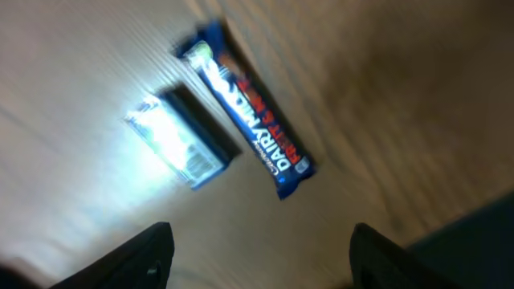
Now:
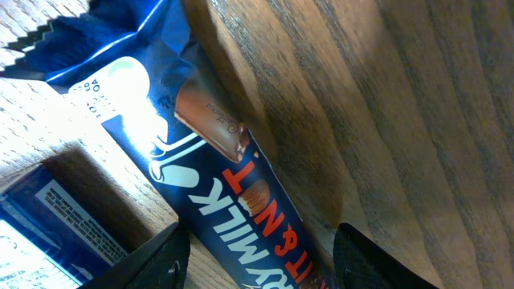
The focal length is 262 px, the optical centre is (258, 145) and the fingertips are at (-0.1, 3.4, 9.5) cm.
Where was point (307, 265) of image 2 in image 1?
[280, 131]
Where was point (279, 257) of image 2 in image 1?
[264, 123]
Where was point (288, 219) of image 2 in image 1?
[267, 106]
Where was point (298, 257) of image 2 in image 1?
[274, 125]
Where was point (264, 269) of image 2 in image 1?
[259, 129]
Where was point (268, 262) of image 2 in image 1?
[260, 125]
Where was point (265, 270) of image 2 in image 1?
[259, 129]
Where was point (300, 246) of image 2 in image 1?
[275, 122]
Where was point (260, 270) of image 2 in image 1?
[257, 130]
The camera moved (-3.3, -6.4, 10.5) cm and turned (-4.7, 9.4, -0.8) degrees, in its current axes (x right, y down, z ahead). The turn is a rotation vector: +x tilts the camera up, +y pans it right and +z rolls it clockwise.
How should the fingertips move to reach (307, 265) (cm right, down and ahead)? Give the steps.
Same point in image 1: (280, 131)
Lens distortion: small
Corrected for the turn = (280, 131) rotated by (4.7, -9.4, 0.8) degrees = (237, 109)
Disparity in y = 109 - 265 = -156 px
Pixels from centre = 109 - 145 = -36 px
Depth = (focal length * move down - pixels from centre * move ahead) / disparity = (262 * (-6.4) - (-36) * 10.5) / (-156) = (-1676.8 - (-378)) / (-156) = -1298.8 / (-156) = 8.3 cm
Right of the camera = (x - centre x) * depth / focal length = (307 - 258) * 8.3 / 262 = 1.6 cm
Down from the camera = (y - centre y) * depth / focal length = (265 - 145) * 8.3 / 262 = 3.8 cm
Offset = (right, down, depth) - fingertips = (1.6, 3.8, 8.3) - (-0.1, 3.4, 9.5) = (1.7, 0.4, -1.2) cm
Between the fingers? yes
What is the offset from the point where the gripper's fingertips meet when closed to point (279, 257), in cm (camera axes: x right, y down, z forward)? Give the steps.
Same point in image 1: (264, 123)
Lens distortion: small
Corrected for the turn = (264, 123) rotated by (4.7, -9.4, 0.8) degrees = (221, 101)
Disparity in y = 101 - 257 = -156 px
Pixels from centre = 101 - 145 = -44 px
Depth = (focal length * move down - pixels from centre * move ahead) / disparity = (262 * (-6.4) - (-44) * 10.5) / (-156) = (-1676.8 - (-462)) / (-156) = -1214.8 / (-156) = 7.8 cm
Right of the camera = (x - centre x) * depth / focal length = (279 - 258) * 7.8 / 262 = 0.6 cm
Down from the camera = (y - centre y) * depth / focal length = (257 - 145) * 7.8 / 262 = 3.3 cm
Offset = (right, down, depth) - fingertips = (0.6, 3.3, 7.8) - (-0.1, 3.4, 9.5) = (0.7, -0.1, -1.7) cm
Between the fingers? yes
